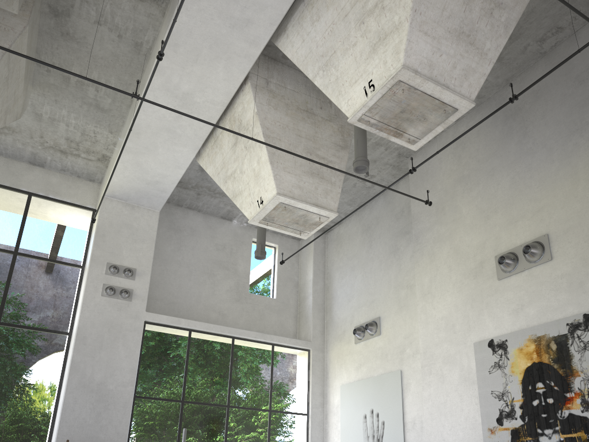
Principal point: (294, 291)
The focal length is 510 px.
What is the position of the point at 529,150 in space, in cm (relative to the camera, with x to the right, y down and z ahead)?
(405, -243, 872)

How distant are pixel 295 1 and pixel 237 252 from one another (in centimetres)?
787

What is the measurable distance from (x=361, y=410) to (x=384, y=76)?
807 centimetres

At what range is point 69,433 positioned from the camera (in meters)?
10.3

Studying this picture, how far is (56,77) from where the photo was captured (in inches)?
381

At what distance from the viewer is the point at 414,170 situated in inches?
359

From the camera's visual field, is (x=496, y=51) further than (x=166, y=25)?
No

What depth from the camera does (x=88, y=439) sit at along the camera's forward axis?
10.5 metres

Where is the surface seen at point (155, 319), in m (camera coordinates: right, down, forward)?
(-3.28, 0.66, 11.94)

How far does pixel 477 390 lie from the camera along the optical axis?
866cm

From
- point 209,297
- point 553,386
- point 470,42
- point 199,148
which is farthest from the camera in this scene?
point 209,297

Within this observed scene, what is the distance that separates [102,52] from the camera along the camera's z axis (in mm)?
9064

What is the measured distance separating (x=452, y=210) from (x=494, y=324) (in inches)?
104

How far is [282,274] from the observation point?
1509 cm

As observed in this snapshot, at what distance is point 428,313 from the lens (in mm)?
10085

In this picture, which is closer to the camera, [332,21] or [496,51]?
[496,51]

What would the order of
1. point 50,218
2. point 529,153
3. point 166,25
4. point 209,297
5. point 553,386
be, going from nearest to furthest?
1. point 553,386
2. point 166,25
3. point 529,153
4. point 209,297
5. point 50,218

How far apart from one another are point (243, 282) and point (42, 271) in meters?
20.4

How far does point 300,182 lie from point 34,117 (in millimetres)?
6346

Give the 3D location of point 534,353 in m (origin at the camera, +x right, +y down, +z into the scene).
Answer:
(3.71, 0.95, 7.81)

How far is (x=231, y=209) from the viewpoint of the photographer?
14121 millimetres

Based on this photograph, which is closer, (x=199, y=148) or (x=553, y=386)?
(x=553, y=386)

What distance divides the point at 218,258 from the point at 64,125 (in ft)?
16.6
